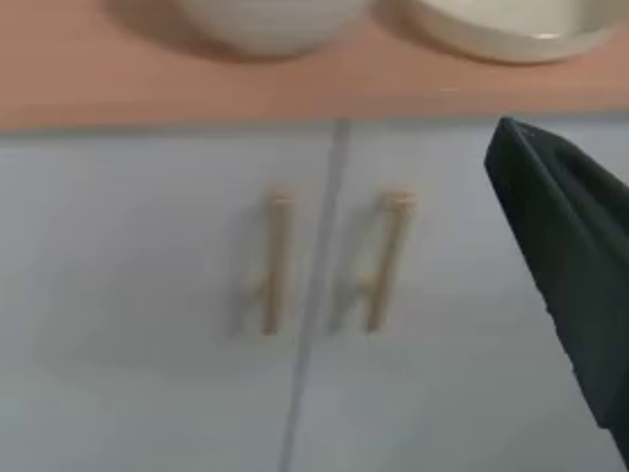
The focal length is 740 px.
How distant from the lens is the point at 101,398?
25.26 inches

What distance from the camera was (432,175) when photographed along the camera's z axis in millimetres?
499

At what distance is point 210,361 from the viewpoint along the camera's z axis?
2.043ft

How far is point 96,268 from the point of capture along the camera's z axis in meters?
0.518

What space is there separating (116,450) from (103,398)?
9.4cm

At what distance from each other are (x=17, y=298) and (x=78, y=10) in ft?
0.717

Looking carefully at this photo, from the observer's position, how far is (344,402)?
703 mm

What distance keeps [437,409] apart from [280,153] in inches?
14.26

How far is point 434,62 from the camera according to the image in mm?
463

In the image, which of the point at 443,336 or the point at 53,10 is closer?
the point at 53,10

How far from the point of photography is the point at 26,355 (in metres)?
0.580

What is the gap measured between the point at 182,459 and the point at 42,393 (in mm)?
175

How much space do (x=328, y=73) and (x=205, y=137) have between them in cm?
8.2

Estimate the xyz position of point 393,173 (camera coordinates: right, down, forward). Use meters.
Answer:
(0.049, -0.040, 0.493)

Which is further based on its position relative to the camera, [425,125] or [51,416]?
[51,416]

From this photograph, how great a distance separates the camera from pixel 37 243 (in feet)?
1.609

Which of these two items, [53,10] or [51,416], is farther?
[51,416]

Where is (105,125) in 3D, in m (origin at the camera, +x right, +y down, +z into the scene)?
(-0.121, -0.064, 0.417)

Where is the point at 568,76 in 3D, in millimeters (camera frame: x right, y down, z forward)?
(146, -95, 466)

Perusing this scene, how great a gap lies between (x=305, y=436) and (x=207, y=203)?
33.9 cm

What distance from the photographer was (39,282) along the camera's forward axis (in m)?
0.521
